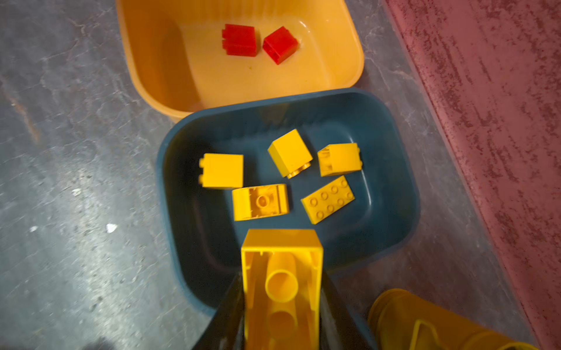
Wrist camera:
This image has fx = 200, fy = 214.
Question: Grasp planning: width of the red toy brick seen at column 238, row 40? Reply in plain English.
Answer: Just about 4.1 centimetres.

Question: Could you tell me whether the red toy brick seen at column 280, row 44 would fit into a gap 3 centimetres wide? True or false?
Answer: false

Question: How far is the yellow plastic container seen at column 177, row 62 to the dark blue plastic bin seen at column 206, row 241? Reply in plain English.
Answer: 20.6 centimetres

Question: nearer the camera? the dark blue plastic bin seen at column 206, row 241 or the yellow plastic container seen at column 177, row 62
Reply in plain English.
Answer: the dark blue plastic bin

